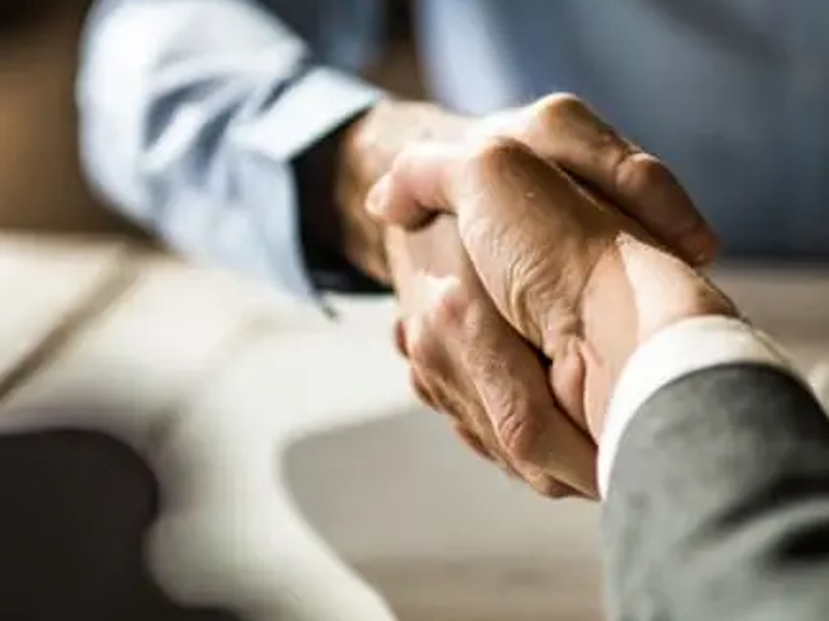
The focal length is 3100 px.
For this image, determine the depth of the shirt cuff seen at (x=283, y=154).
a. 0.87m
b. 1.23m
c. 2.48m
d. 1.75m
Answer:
d
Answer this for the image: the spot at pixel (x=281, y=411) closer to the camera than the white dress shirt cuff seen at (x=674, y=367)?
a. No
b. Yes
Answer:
a
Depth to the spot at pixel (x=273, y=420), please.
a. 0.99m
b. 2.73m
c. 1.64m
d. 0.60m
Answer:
c
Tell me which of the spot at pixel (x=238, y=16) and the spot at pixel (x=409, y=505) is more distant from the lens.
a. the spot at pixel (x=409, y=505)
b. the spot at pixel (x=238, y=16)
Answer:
b
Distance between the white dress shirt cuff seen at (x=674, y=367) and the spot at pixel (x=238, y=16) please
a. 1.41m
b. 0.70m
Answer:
b
